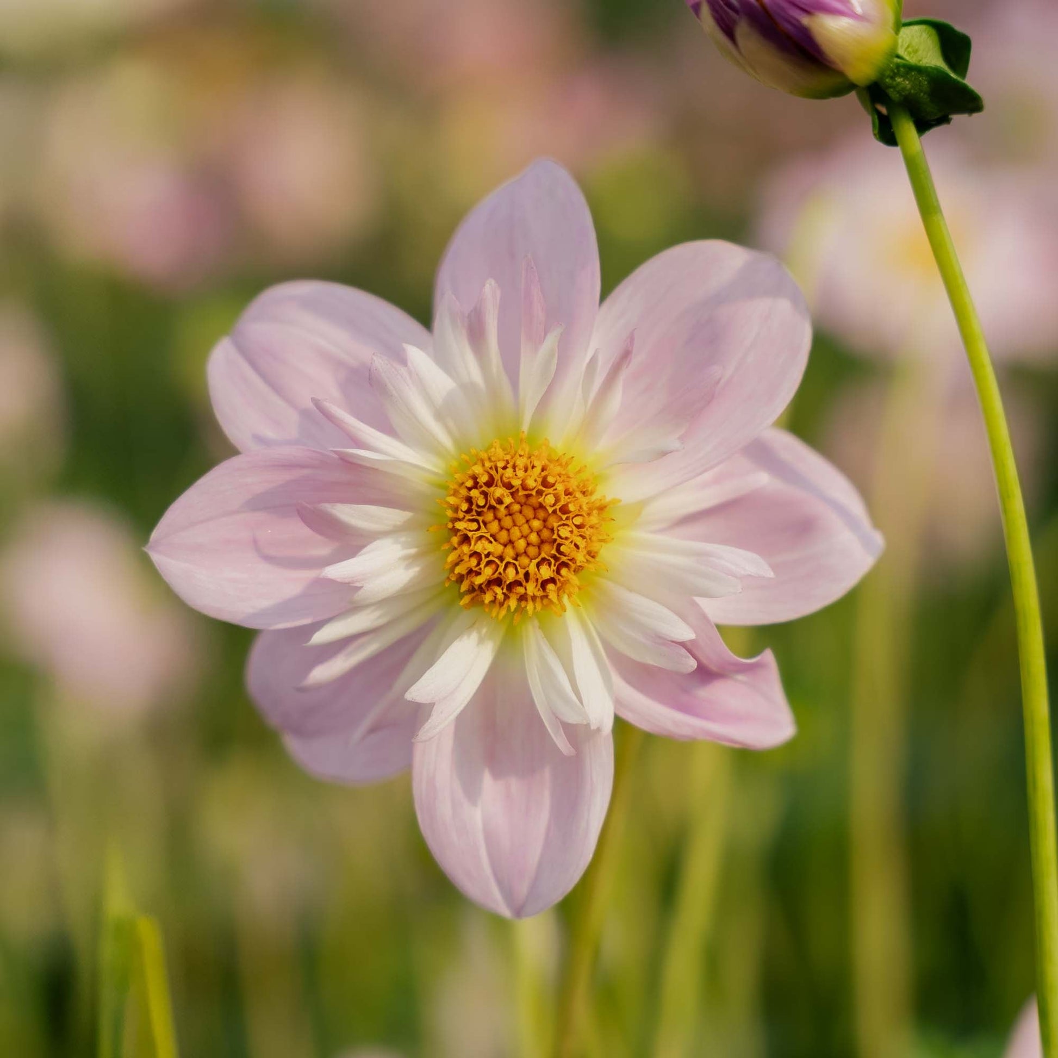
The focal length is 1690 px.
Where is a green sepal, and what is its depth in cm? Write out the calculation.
Pixel: (923, 79)
Endpoints: (876, 138), (960, 32)
Span in pixels = √((960 − 876)² + (138 − 32)²) = 135 px
Physical span ≈ 1.5 cm
Depth = focal length × physical span / span in pixels = 1690 × 1.5 / 135 = 18.8 cm
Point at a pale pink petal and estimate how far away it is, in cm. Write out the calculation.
Pixel: (511, 798)
Endpoints: (496, 665), (526, 914)
Span in pixels = √((526 − 496)² + (914 − 665)²) = 251 px
Physical span ≈ 3.1 cm
Depth = focal length × physical span / span in pixels = 1690 × 3.1 / 251 = 20.9 cm
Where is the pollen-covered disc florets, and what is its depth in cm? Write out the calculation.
Pixel: (521, 526)
Endpoints: (506, 612), (537, 446)
Span in pixels = √((537 − 506)² + (612 − 446)²) = 169 px
Physical span ≈ 2.2 cm
Depth = focal length × physical span / span in pixels = 1690 × 2.2 / 169 = 22.0 cm
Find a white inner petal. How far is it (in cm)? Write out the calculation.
Pixel: (457, 670)
Endpoints: (416, 739), (489, 617)
Span in pixels = √((489 − 416)² + (739 − 617)²) = 142 px
Physical span ≈ 1.7 cm
Depth = focal length × physical span / span in pixels = 1690 × 1.7 / 142 = 20.2 cm
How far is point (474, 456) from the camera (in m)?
0.222
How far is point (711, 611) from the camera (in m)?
0.212
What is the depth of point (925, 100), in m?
0.189
